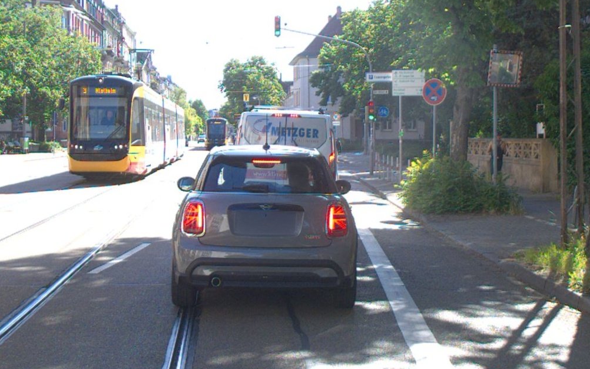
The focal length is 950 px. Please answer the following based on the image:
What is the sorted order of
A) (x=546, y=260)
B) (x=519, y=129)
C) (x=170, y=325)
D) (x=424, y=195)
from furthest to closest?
(x=519, y=129)
(x=424, y=195)
(x=546, y=260)
(x=170, y=325)

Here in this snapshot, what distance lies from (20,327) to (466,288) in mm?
4874

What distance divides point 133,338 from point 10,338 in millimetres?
944

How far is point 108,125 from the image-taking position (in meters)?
32.3

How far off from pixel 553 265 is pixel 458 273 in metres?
1.13

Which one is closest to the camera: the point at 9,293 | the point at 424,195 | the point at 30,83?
the point at 9,293

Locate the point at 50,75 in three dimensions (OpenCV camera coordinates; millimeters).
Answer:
(-20399, -8687, 78682)

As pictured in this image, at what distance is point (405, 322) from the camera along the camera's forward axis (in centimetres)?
821

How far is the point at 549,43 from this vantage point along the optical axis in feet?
87.0

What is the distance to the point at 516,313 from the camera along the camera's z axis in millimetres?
9034

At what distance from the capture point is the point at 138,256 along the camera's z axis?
12215 millimetres

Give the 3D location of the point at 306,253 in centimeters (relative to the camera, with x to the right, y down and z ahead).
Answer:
(10, 57, 824)

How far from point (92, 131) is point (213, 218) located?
79.1 ft

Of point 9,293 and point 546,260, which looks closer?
point 9,293

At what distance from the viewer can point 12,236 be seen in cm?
1532

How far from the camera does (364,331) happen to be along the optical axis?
7788mm

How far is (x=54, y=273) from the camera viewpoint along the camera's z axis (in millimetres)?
10730

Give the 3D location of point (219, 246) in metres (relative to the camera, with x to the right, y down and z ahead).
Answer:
(-0.66, 0.51, 8.31)

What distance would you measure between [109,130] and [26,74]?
4173 centimetres

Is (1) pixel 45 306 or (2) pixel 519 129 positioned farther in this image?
(2) pixel 519 129

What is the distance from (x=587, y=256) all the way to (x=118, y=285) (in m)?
5.36

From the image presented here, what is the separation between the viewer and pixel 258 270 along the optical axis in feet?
26.8
